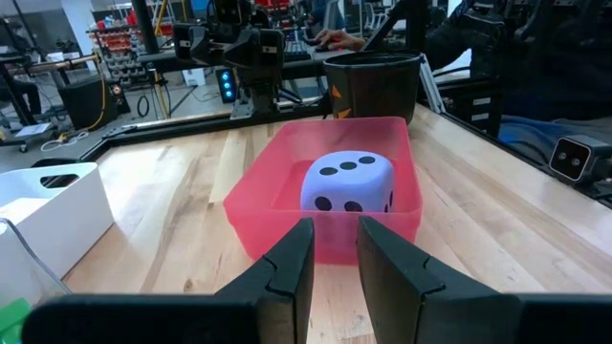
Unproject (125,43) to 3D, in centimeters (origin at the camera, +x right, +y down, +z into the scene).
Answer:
(-262.1, -188.1, 439.2)

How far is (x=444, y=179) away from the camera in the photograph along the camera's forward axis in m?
0.423

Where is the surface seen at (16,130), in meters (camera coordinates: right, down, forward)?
(-3.201, -0.486, 3.362)

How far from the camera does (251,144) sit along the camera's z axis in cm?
61.5

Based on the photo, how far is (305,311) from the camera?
0.246 ft

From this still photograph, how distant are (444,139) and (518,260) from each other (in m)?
0.295

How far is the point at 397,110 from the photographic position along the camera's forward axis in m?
0.536

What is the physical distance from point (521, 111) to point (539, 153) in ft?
1.083

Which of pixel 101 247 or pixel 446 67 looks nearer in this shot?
pixel 101 247

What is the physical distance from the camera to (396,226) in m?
0.259

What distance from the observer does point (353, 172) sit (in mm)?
292

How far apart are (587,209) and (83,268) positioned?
558mm

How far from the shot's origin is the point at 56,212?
1.084 ft

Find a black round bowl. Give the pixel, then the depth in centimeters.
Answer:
[372,86], 50.8 centimeters

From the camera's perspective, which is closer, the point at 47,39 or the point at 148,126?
the point at 148,126

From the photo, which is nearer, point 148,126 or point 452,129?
point 452,129

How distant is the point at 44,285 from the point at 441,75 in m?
0.908

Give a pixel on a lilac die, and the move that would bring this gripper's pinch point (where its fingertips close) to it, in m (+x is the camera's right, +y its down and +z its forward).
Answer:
(348, 182), offset (0.026, -0.013, 0.170)

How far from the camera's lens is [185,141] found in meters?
0.677
